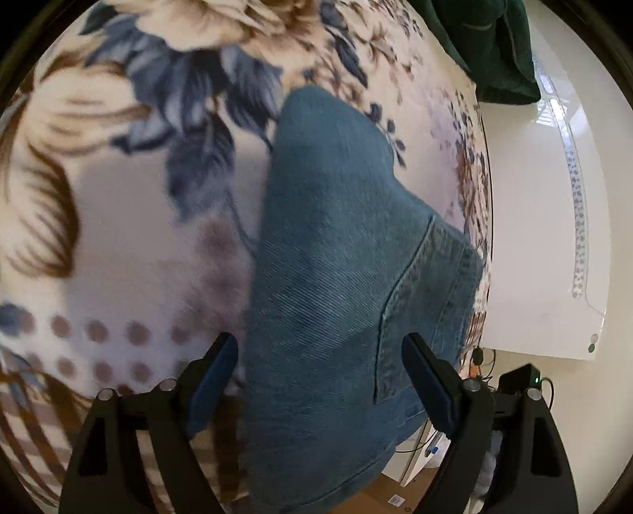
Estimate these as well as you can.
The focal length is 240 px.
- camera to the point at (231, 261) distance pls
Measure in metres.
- That's 0.103 m.
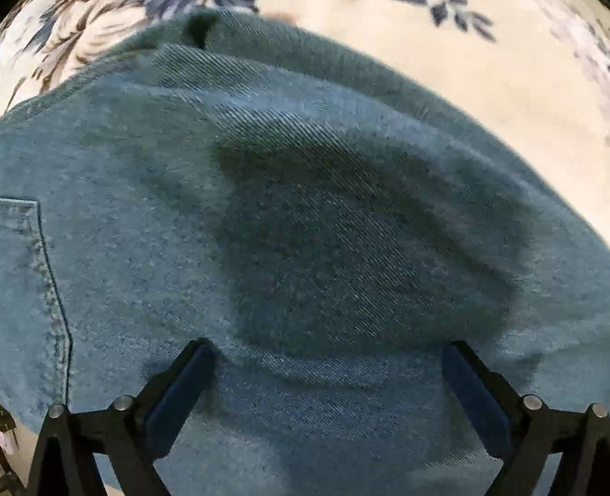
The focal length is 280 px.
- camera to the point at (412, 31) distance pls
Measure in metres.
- That's 0.135 m.
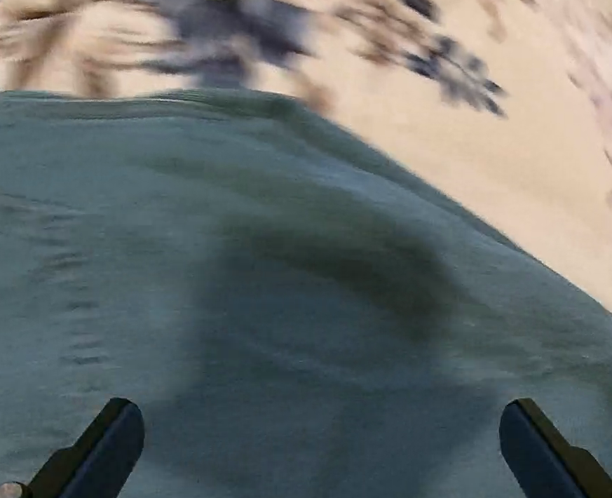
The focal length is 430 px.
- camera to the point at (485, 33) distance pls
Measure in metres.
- That's 0.260 m.
